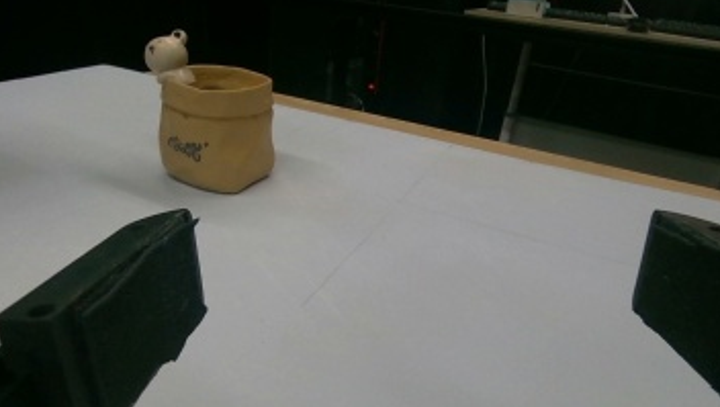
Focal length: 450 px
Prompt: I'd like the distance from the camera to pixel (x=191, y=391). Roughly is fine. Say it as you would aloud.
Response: Seven inches

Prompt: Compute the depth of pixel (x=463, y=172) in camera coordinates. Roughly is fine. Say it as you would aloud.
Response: Sixteen inches

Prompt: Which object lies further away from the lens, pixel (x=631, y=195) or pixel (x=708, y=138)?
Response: Pixel (x=708, y=138)

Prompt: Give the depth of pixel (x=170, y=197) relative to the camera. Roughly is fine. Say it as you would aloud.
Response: Thirteen inches

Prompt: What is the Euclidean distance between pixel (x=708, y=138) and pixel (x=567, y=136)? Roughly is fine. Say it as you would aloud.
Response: Seventeen inches

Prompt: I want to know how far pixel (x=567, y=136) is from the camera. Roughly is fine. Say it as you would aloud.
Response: Sixty-four inches

